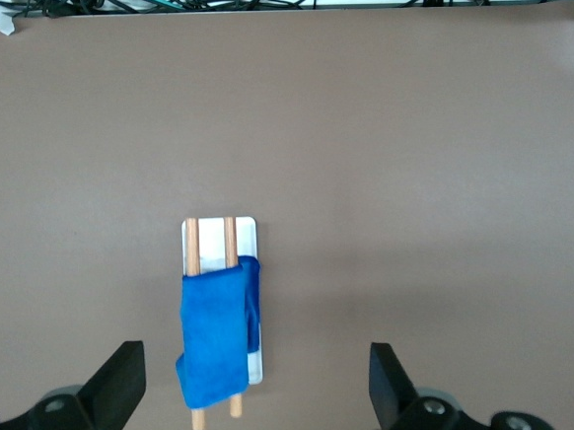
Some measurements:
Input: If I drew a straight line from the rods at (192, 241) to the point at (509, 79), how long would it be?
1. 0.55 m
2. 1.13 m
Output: 1. 0.55 m
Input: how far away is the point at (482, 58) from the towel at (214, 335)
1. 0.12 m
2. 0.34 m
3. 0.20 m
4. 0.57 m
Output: 4. 0.57 m
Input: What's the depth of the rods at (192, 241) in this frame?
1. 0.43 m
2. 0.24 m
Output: 1. 0.43 m
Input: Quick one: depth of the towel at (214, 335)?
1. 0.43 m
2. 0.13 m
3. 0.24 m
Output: 1. 0.43 m
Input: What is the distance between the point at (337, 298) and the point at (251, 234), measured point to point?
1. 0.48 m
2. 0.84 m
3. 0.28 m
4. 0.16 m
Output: 4. 0.16 m
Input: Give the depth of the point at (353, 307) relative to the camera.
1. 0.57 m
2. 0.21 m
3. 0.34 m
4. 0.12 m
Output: 1. 0.57 m
